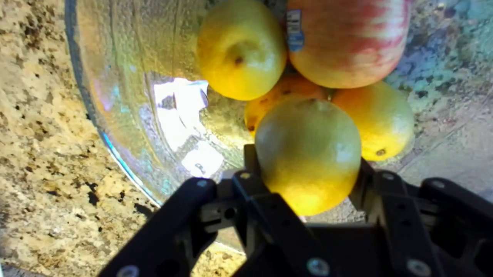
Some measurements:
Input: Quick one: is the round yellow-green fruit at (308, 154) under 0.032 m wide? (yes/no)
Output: No.
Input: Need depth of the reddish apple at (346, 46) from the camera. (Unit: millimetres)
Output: 152 mm.
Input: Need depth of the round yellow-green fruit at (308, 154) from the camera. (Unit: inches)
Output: 5.0 in.
